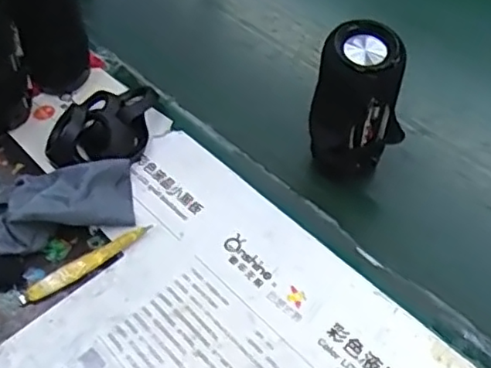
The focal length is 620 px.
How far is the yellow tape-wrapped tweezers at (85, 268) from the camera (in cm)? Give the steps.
Edge pixels: (19, 298), (150, 227)
Actual size across the line of sight ~ 12.5 cm
Size in the image = sqrt((150 - 19)**2 + (298 - 227)**2) = 149 px
Distance from the camera = focal length * actual size / size in the image = 620 * 12.5 / 149 = 52.0 cm
